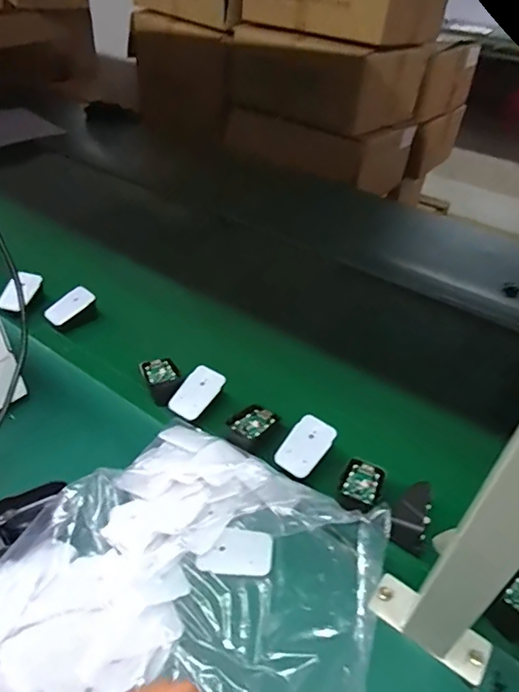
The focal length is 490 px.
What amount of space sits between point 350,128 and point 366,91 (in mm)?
115

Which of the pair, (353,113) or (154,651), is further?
(353,113)

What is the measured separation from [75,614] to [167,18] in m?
1.948

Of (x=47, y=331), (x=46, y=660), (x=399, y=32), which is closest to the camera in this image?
(x=46, y=660)

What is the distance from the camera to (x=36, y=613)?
1.282 feet

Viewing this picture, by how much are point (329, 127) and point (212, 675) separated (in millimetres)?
1491

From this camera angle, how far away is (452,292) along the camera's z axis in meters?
0.824

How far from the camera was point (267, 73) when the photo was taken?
4.894ft

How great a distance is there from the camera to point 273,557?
462mm

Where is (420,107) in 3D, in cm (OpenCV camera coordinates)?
(55.8, -82.4, 168.0)

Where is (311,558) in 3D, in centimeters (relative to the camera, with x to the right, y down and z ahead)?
(4.9, 20.3, 46.3)

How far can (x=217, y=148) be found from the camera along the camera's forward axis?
1651 millimetres

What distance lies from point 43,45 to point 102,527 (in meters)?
1.664

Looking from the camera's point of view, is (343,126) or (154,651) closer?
(154,651)

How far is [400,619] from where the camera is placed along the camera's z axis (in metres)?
0.426

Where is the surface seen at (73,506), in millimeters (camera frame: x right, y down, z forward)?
(-173, 149, 452)

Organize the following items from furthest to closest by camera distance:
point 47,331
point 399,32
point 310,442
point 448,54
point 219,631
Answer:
point 448,54 → point 399,32 → point 47,331 → point 310,442 → point 219,631

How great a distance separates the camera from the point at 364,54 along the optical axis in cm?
131.7

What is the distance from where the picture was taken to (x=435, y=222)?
3.800 ft

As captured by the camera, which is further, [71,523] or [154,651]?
[71,523]

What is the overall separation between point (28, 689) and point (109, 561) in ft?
0.341

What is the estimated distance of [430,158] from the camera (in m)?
1.924

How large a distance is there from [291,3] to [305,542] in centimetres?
149.1
